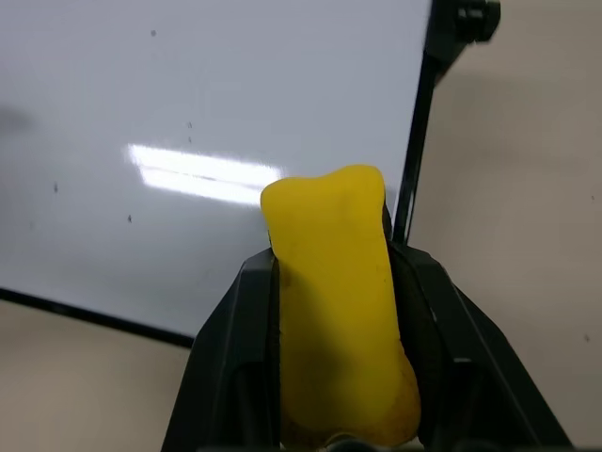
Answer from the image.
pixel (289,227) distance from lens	0.092 m
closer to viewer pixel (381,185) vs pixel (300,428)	pixel (300,428)
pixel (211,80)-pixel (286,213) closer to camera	pixel (286,213)
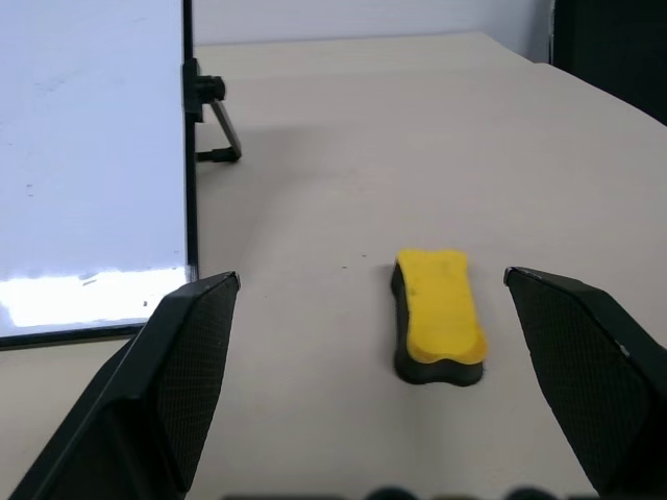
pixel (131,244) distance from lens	0.203 m
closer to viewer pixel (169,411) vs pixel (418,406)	pixel (169,411)
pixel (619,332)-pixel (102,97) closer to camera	pixel (619,332)
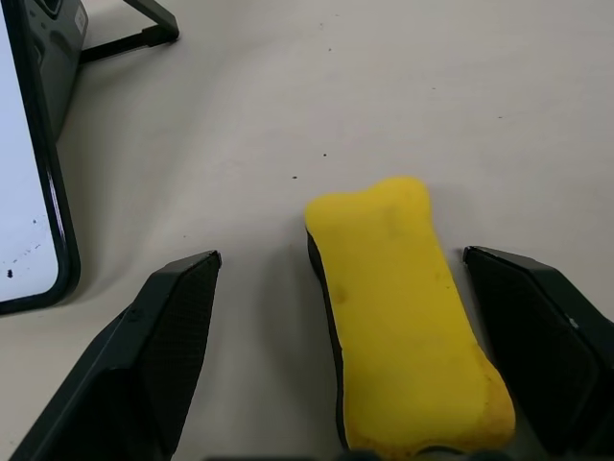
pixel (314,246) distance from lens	0.101 m
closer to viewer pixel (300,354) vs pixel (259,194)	pixel (300,354)
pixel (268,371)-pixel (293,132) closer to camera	pixel (268,371)
